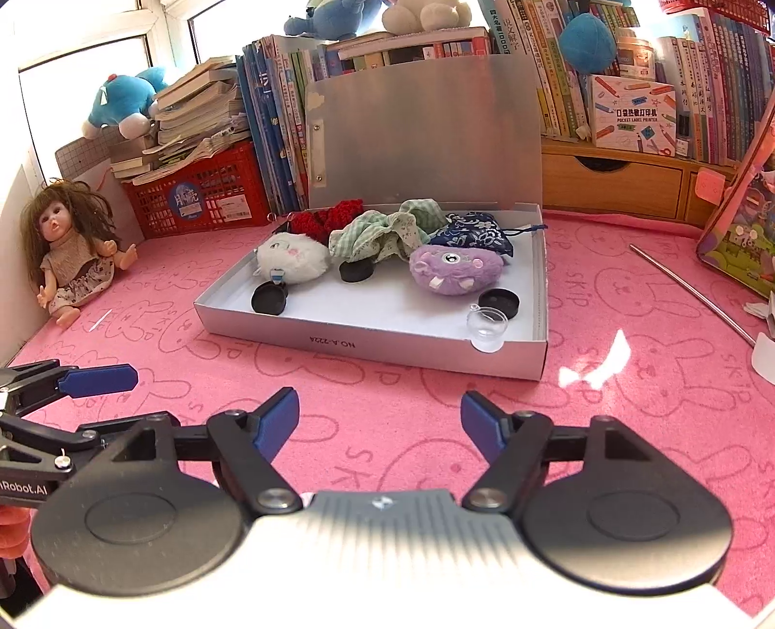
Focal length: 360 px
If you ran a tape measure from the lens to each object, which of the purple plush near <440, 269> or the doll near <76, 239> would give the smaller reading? The purple plush
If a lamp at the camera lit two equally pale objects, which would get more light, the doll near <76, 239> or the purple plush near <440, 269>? The purple plush
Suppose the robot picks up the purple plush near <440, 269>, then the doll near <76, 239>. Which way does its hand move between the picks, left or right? Left
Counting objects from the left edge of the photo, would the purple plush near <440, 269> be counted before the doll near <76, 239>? No
